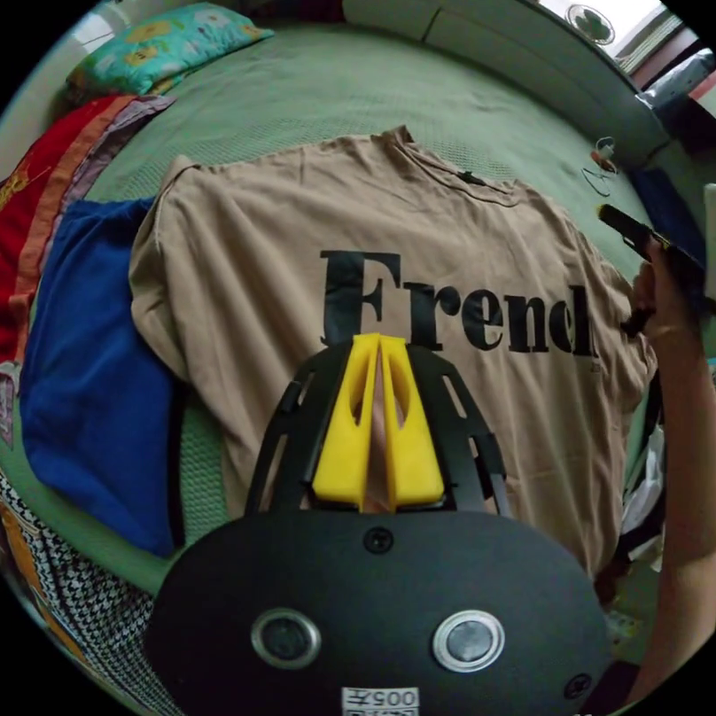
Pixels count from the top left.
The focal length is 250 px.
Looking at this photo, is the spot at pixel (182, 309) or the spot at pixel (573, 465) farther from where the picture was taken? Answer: The spot at pixel (573, 465)
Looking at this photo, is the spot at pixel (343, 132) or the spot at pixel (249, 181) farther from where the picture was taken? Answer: The spot at pixel (343, 132)
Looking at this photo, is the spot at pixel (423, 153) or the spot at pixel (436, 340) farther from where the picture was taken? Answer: The spot at pixel (423, 153)
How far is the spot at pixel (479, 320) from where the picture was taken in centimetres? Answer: 26.4 cm
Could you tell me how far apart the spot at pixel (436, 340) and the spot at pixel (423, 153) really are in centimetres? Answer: 30.5 cm
